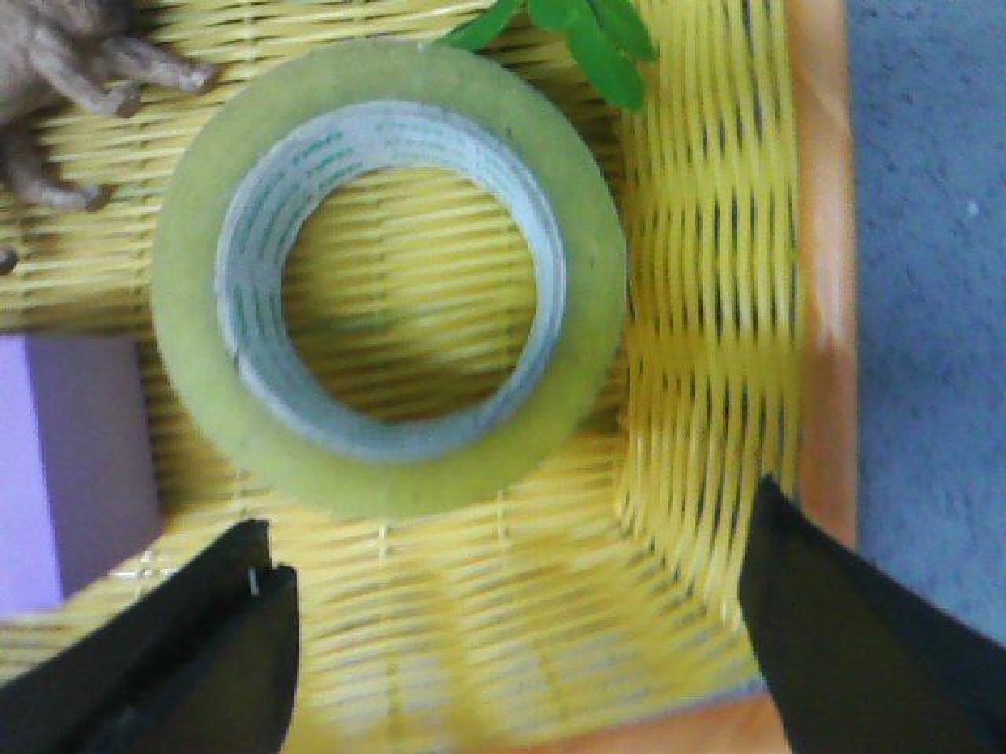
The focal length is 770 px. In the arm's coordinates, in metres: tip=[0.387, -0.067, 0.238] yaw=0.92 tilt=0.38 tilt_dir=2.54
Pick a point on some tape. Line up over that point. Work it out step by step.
Tape: pixel (348, 110)
Where the gripper would land: (521, 498)
Offset right in the picture ≈ -0.039 m
Offset up in the picture ≈ 0.092 m
Picture right, in the arm's axes = (cos(yaw), sin(yaw)) = (cos(0.92), sin(0.92)) = (0.606, 0.796)
Picture up, in the arm's axes = (-sin(yaw), cos(yaw)) = (-0.796, 0.606)
Move = offset right · picture right + offset up · picture up = -0.039 · (0.606, 0.796) + 0.092 · (-0.796, 0.606) = (-0.097, 0.025) m
Goal = tip + move = (0.387, -0.067) + (-0.097, 0.025) = (0.290, -0.042) m
Length of the move = √((-0.097)² + 0.025²) = 0.100 m
Lined up before the move (within 0.02 m)? 0.100 ≥ 0.02, so no
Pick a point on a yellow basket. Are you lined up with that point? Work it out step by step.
Yellow basket: pixel (568, 605)
Where the gripper would land: (521, 498)
Offset right in the picture ≈ 0.012 m
Offset up in the picture ≈ -0.035 m
Picture right, in the arm's axes = (cos(yaw), sin(yaw)) = (cos(0.92), sin(0.92)) = (0.606, 0.796)
Picture up, in the arm's axes = (-sin(yaw), cos(yaw)) = (-0.796, 0.606)
Move = offset right · picture right + offset up · picture up = 0.012 · (0.606, 0.796) + (-0.035) · (-0.796, 0.606) = (0.035, -0.012) m
Goal = tip + move = (0.387, -0.067) + (0.035, -0.012) = (0.422, -0.079) m
Length of the move = √(0.035² + (-0.012)²) = 0.037 m
Lined up (within 0.02 m)? 0.037 ≥ 0.02, so no
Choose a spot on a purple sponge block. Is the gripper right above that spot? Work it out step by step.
Purple sponge block: pixel (79, 494)
Where the gripper would land: (521, 498)
Offset right in the picture ≈ -0.105 m
Offset up in the picture ≈ 0.003 m
Picture right, in the arm's axes = (cos(yaw), sin(yaw)) = (cos(0.92), sin(0.92)) = (0.606, 0.796)
Picture up, in the arm's axes = (-sin(yaw), cos(yaw)) = (-0.796, 0.606)
Move = offset right · picture right + offset up · picture up = -0.105 · (0.606, 0.796) + 0.003 · (-0.796, 0.606) = (-0.066, -0.082) m
Goal = tip + move = (0.387, -0.067) + (-0.066, -0.082) = (0.321, -0.149) m
Length of the move = √((-0.066)² + (-0.082)²) = 0.105 m
Lined up (within 0.02 m)? 0.105 ≥ 0.02, so no
